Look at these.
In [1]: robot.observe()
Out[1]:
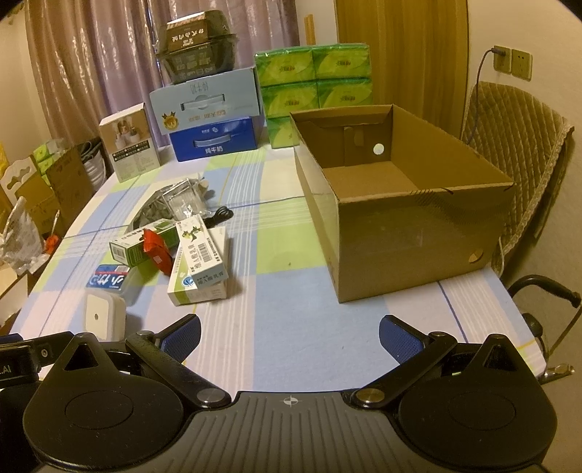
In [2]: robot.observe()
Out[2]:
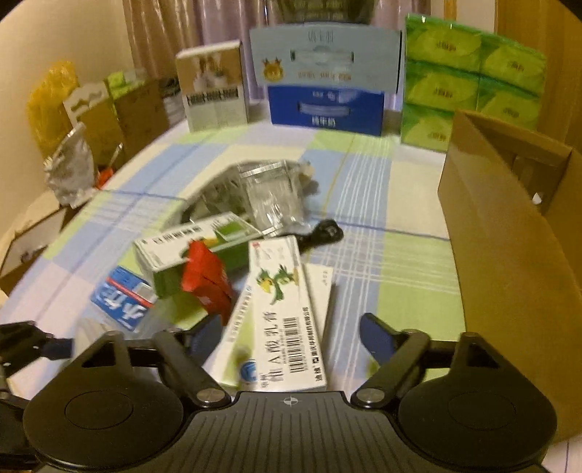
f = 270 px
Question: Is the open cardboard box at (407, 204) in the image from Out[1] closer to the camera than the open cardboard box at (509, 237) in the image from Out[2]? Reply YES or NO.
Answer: NO

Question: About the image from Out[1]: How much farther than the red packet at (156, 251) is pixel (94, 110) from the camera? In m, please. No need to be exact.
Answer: 0.90m

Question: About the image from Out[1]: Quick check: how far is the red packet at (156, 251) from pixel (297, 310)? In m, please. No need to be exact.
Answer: 0.20m

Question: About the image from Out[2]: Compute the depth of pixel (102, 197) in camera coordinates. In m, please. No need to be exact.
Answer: 0.40m

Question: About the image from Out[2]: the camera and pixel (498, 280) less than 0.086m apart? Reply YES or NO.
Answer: NO

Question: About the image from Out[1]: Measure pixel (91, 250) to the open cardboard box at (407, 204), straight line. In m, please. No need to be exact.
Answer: 0.54m

